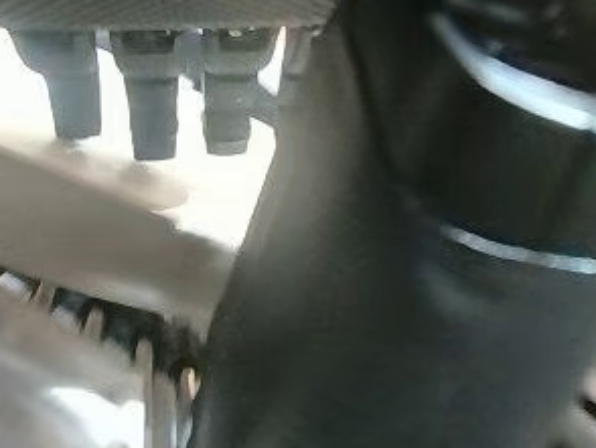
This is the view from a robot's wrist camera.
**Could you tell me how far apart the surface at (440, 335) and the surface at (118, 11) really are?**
0.05 meters

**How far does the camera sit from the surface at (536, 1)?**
0.05 meters

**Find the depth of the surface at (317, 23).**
0.07 meters

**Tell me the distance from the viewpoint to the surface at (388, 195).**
0.05 meters

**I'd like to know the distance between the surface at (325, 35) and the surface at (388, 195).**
0.02 meters

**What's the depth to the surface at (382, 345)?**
0.06 meters

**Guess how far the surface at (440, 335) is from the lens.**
0.05 meters

